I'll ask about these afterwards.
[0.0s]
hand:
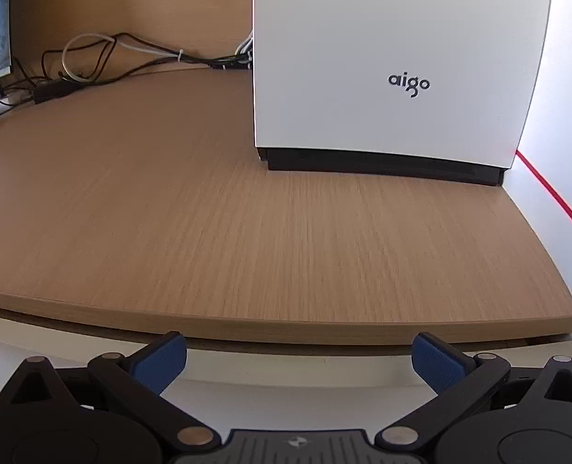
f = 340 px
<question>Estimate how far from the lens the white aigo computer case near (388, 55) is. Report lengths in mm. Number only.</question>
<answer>200</answer>
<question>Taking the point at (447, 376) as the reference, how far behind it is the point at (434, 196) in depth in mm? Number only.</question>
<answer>142</answer>
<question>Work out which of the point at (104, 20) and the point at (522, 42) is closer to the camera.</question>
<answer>point at (522, 42)</answer>
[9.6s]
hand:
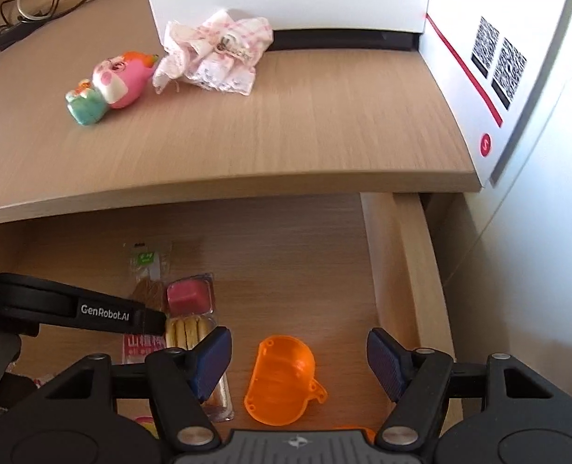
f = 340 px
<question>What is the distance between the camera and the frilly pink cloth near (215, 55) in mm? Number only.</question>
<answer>204</answer>
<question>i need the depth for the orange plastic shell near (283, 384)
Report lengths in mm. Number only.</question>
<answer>208</answer>
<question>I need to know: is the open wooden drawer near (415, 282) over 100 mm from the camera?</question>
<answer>yes</answer>
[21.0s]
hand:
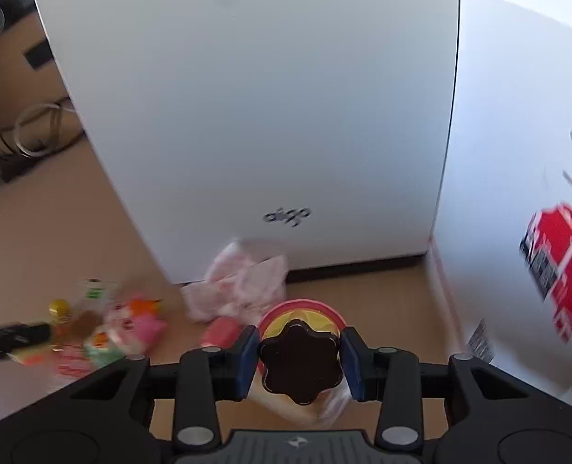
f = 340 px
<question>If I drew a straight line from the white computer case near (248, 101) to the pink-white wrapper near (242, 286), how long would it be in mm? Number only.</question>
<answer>139</answer>
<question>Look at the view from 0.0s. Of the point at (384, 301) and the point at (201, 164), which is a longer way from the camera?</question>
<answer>point at (201, 164)</answer>
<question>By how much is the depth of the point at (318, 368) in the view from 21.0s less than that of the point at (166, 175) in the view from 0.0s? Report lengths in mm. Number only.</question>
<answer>135</answer>
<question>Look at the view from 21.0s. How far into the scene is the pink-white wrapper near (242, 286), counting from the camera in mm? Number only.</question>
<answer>264</answer>
